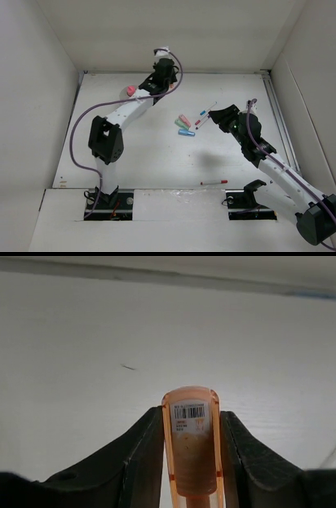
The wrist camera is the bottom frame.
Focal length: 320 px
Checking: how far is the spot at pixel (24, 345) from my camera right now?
388 mm.
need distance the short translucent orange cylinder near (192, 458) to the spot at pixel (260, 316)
353 mm.
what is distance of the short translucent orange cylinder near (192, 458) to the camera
135 mm.
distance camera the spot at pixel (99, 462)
87 mm.
